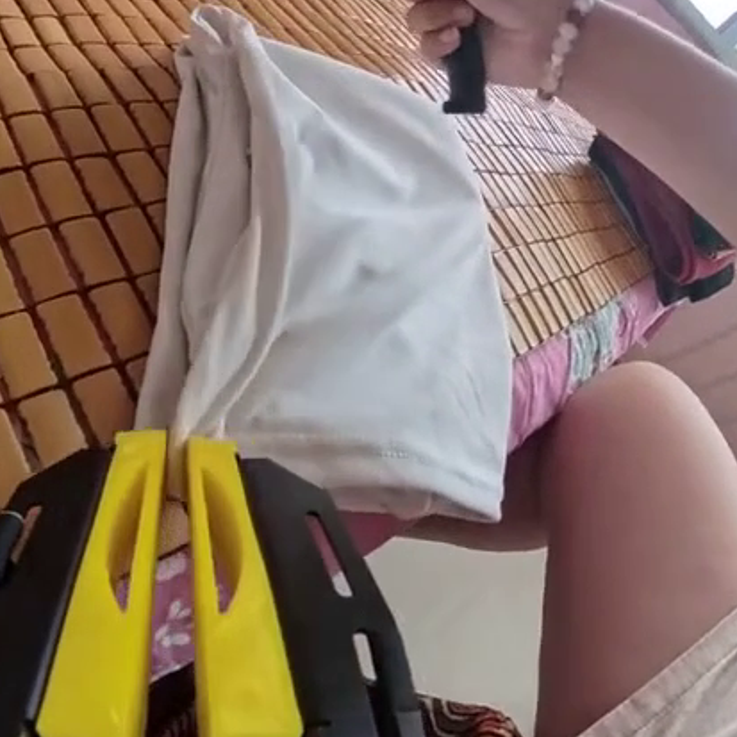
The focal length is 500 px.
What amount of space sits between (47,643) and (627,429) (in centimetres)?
48.5

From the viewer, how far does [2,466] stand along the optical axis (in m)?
0.16

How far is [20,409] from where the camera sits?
17.2 cm

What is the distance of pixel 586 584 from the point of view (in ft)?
1.24

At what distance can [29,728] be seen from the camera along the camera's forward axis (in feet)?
0.14

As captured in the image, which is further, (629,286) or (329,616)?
(629,286)

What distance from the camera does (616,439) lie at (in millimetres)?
446

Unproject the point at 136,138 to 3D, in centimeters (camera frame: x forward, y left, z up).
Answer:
(27.2, 13.1, 14.7)

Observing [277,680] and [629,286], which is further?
[629,286]

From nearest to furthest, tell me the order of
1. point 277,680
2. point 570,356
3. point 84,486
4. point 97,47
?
point 277,680
point 84,486
point 97,47
point 570,356

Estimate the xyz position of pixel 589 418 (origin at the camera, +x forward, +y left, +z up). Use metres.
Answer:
(0.479, -0.215, -0.041)

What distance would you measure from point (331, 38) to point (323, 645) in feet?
1.91

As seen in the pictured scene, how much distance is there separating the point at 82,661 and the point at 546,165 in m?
0.77

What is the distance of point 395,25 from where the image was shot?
635 millimetres

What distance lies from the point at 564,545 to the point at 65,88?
1.683 ft

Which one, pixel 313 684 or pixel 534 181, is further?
pixel 534 181

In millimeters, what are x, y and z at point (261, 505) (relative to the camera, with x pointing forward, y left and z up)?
(96, 21, -27)

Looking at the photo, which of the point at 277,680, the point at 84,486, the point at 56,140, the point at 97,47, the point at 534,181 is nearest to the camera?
the point at 277,680

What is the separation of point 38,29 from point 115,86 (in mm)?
90

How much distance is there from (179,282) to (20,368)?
0.284ft

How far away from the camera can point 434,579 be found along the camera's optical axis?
1134 millimetres

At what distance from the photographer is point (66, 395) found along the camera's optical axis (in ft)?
0.61

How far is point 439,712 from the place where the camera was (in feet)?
1.04
